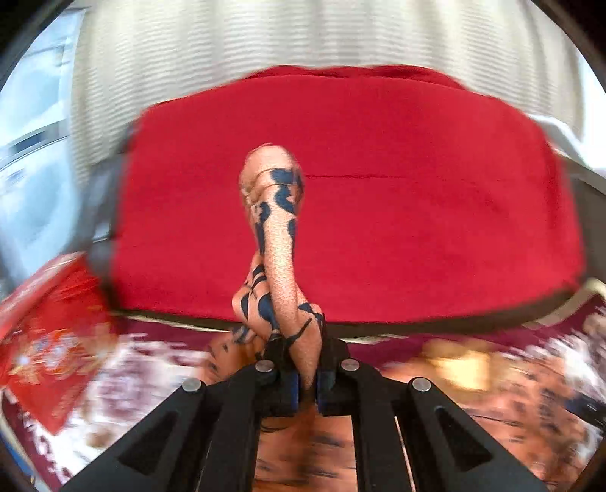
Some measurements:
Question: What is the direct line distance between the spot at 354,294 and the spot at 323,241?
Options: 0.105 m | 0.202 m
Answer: 0.105 m

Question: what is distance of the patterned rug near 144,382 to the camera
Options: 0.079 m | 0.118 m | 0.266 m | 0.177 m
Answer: 0.266 m

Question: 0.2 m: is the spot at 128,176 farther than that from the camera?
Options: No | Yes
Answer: Yes

